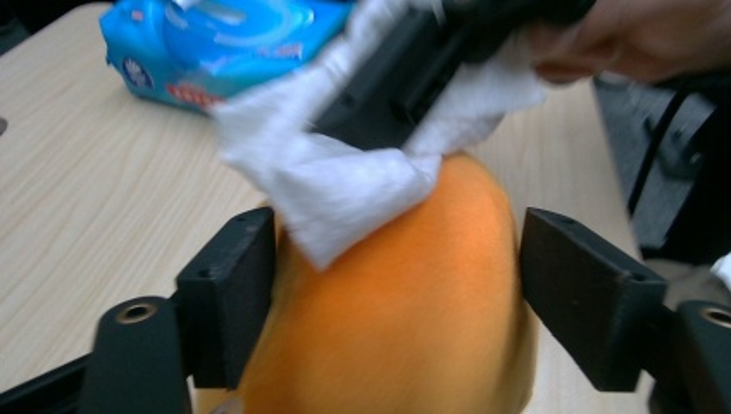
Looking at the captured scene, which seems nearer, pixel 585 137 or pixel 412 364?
pixel 412 364

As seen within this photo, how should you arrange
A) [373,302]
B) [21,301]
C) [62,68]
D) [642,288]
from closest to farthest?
[642,288] < [373,302] < [21,301] < [62,68]

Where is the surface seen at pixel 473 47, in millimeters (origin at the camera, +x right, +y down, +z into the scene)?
(27, -40, 92)

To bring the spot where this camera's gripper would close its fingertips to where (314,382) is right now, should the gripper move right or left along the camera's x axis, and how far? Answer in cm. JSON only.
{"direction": "left", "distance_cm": 2.1}

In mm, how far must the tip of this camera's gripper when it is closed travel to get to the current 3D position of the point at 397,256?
23

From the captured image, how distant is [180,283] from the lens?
0.06 meters

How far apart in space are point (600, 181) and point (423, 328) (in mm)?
238

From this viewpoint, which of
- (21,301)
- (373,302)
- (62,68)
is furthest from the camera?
(62,68)

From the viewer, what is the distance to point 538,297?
0.288 ft

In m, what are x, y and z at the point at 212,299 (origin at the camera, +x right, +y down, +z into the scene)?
(-0.026, 0.015, 0.063)

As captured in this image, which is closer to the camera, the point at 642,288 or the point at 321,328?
the point at 642,288

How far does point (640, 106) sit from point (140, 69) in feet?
5.25

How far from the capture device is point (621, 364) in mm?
68

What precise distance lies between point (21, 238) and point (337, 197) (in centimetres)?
28.2

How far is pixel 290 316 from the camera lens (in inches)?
3.10

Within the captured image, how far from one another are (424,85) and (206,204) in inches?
8.52

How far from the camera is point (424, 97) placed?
8.9 cm

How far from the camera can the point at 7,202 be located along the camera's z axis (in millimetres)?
268

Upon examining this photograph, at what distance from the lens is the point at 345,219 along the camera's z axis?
0.260 feet

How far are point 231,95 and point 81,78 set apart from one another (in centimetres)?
20.5

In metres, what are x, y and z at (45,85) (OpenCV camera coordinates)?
(-0.311, -0.119, 0.361)

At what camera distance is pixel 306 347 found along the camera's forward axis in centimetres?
8.0

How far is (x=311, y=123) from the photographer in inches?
3.29

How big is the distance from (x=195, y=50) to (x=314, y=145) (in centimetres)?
24.8

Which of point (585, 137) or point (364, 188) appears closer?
point (364, 188)

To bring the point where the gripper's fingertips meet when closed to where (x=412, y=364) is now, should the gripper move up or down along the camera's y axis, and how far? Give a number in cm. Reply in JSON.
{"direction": "down", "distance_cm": 2.7}

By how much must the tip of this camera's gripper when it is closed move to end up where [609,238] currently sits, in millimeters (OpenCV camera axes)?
(143, 12, 119)
